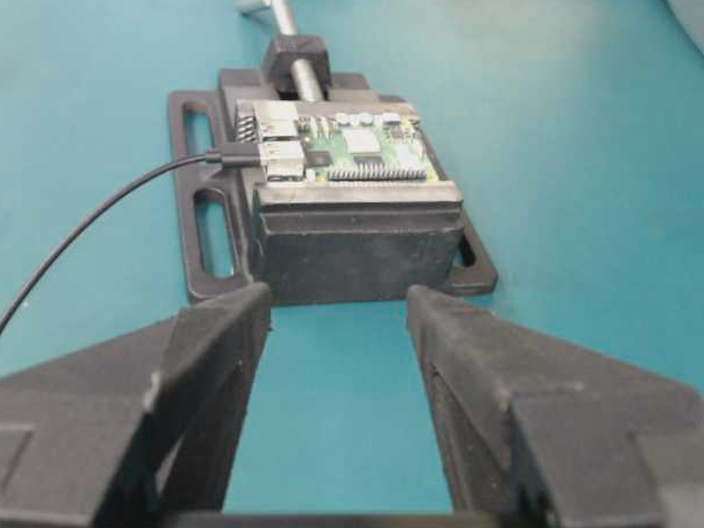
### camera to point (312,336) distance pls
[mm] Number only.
357

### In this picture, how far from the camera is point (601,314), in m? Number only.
0.406

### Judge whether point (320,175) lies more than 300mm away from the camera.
Yes

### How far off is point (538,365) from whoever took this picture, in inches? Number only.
3.6

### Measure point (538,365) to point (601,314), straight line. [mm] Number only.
333

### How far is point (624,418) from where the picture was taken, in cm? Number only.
7.7

